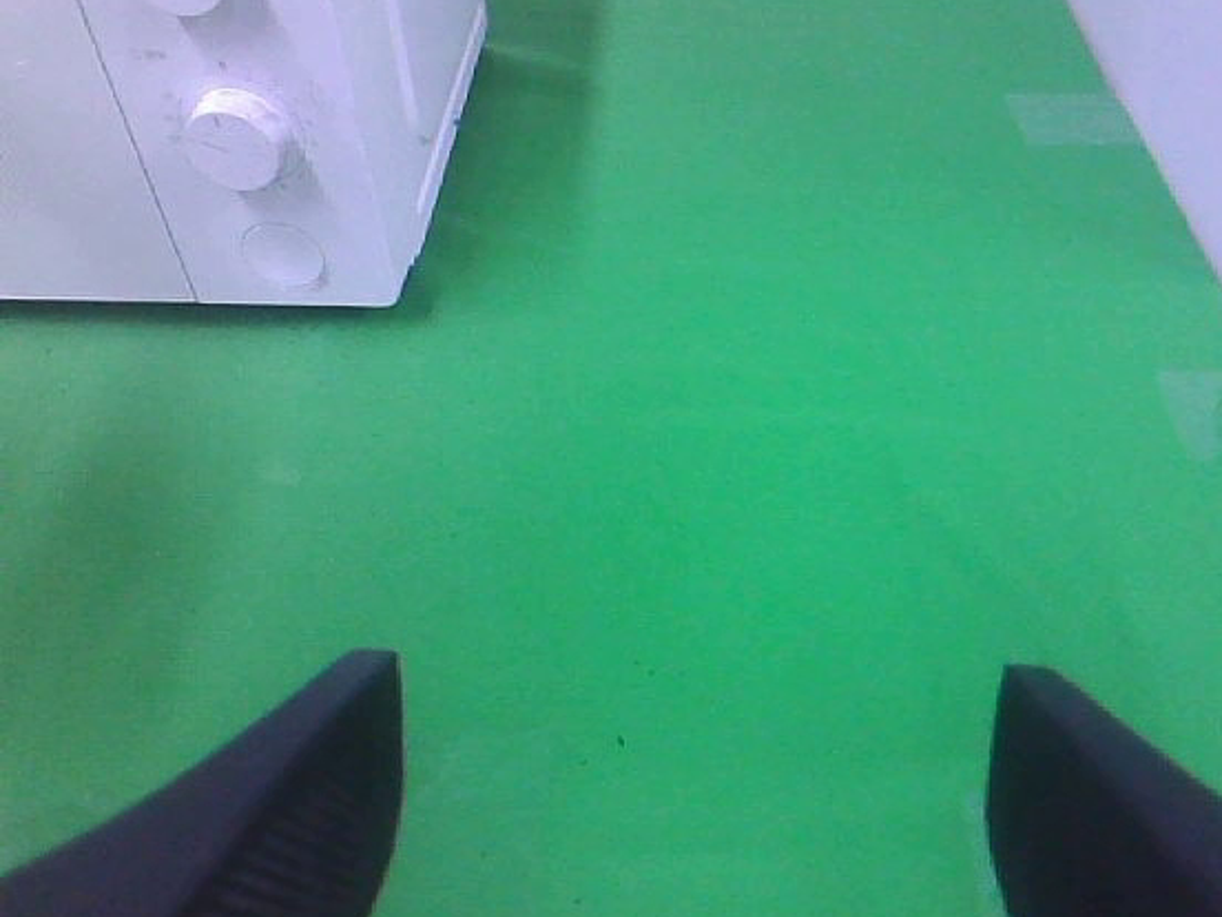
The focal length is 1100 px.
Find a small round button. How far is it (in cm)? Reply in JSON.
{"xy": [282, 253], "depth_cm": 48.7}
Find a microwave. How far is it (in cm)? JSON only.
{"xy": [229, 127], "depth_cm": 42.7}
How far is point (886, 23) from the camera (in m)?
0.733
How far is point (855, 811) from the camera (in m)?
0.383
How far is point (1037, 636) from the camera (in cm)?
43.2
